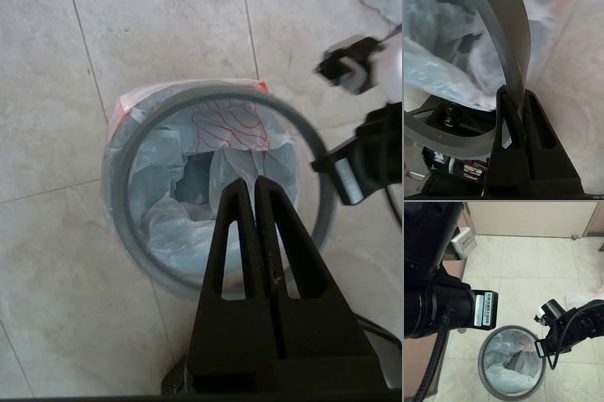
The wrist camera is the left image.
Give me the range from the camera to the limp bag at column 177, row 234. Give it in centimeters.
approximately 47.7 cm

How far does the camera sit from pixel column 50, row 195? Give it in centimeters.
approximately 70.7 cm

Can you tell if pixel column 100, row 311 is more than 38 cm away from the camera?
yes

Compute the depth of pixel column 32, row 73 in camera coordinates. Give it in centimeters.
approximately 65.9 cm

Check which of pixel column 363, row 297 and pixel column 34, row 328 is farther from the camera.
pixel column 363, row 297

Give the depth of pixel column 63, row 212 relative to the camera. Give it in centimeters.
approximately 71.6 cm

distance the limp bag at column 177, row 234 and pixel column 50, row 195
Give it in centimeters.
approximately 34.8 cm

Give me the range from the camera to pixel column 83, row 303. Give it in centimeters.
approximately 76.0 cm

